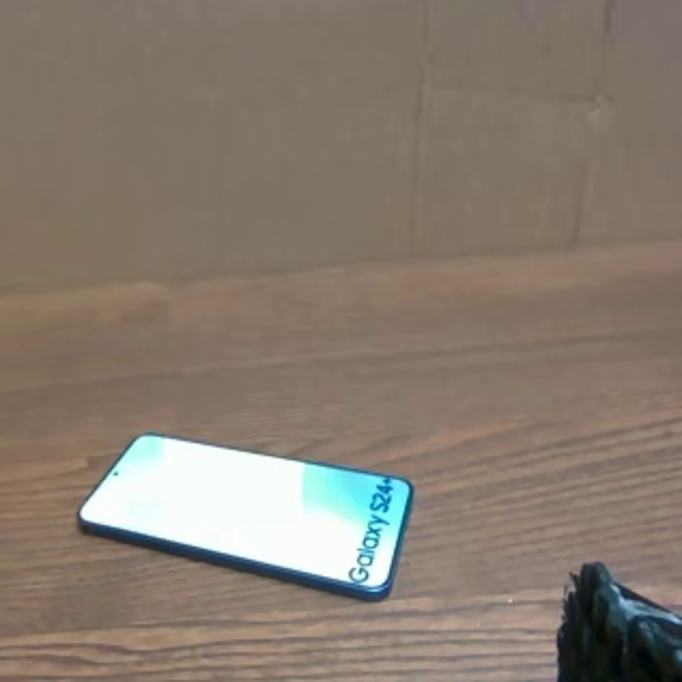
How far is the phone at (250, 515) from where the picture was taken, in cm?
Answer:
roughly 34.3 cm
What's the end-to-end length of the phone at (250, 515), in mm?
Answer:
roughly 159 mm
